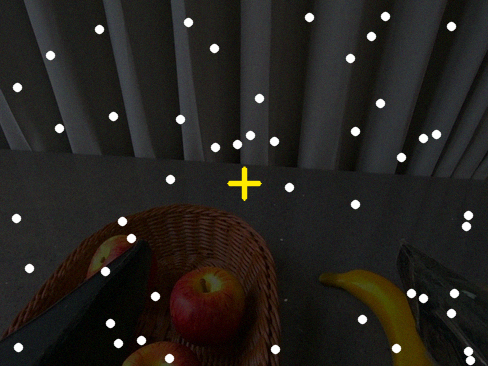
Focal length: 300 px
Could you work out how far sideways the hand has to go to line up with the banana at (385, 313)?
That's 148 mm right.

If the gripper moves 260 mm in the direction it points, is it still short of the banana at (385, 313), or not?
No.

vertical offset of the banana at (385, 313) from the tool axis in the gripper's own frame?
219 mm down.

